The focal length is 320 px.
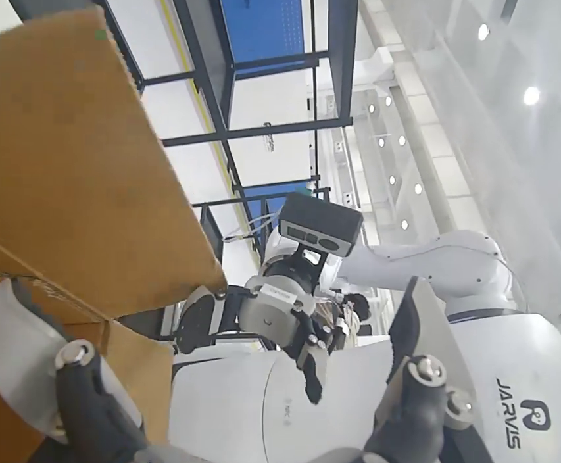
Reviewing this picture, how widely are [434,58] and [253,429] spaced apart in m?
6.00

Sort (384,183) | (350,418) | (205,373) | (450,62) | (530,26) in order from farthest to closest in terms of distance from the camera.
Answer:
(384,183) → (450,62) → (530,26) → (205,373) → (350,418)

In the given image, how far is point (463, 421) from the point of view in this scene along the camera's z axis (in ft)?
0.26

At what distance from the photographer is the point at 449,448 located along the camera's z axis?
79mm

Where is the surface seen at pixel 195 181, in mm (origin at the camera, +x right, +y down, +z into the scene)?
(-781, -456, 2910)

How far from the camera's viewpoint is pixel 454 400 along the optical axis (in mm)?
81

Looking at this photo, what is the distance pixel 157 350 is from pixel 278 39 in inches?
112.06

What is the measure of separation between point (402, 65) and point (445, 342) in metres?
6.43

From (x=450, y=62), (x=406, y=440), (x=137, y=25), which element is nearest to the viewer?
(x=406, y=440)

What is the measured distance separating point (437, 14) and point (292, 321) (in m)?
6.14

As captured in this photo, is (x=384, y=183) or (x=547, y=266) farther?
(x=384, y=183)

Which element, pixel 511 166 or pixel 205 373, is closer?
pixel 205 373

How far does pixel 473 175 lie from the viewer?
474.0cm

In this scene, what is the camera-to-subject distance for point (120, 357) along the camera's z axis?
27.4 centimetres

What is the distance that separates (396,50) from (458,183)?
8.247 ft

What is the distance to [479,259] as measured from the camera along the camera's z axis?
45.5 centimetres

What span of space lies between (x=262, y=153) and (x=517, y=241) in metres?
3.53

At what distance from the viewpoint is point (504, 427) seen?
1.048 ft

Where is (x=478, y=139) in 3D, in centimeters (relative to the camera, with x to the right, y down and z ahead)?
(274.8, -127.9, 464.0)

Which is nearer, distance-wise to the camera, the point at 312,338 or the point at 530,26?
the point at 312,338

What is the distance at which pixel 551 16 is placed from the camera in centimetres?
345.6

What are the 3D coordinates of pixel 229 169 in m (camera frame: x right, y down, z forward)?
(-0.584, -0.710, 3.679)

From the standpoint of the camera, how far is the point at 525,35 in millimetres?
3780
